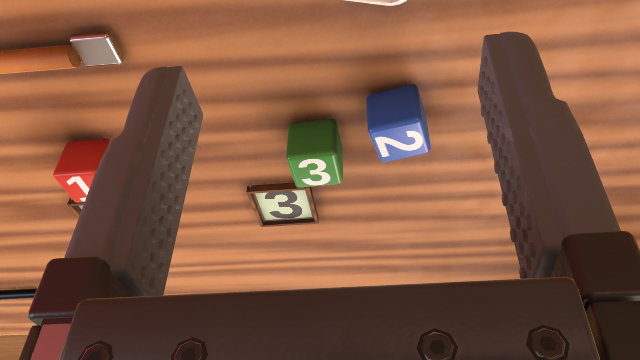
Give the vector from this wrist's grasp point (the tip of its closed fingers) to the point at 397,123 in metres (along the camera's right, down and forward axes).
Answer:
(0.052, -0.015, 0.250)

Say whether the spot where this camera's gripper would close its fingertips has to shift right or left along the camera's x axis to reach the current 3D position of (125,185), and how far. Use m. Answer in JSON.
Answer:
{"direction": "left", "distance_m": 0.040}

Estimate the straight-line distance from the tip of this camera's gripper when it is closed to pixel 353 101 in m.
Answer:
0.290

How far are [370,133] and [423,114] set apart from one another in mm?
45

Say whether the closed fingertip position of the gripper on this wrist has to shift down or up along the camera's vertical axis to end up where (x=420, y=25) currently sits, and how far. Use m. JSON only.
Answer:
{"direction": "up", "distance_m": 0.080}

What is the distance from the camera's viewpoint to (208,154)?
1.533 ft

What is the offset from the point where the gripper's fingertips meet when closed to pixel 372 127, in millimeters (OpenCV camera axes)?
(35, -13, 255)

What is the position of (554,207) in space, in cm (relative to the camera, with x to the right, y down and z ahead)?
(3.8, 0.4, 8.7)

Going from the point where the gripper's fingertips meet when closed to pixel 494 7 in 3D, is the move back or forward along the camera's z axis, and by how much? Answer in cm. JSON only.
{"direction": "forward", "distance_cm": 21.9}

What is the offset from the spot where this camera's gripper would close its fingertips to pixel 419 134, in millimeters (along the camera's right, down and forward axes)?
(69, -8, 256)

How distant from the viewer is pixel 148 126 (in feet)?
0.370

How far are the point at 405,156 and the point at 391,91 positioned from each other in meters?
0.050

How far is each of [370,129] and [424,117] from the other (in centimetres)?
4.6

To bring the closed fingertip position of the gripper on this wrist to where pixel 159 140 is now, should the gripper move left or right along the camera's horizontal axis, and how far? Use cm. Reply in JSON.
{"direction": "left", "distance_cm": 3.6}

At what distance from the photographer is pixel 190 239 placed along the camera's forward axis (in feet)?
1.895

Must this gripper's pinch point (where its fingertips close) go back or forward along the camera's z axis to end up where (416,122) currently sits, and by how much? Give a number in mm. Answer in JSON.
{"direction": "forward", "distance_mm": 247}

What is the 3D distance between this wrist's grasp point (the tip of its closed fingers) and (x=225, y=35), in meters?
0.261

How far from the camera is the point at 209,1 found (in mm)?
348

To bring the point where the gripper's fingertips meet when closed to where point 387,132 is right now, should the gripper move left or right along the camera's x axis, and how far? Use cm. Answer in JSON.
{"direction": "right", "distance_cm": 4.6}

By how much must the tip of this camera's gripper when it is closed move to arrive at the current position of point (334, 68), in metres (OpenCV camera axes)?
(0.008, -0.057, 0.261)
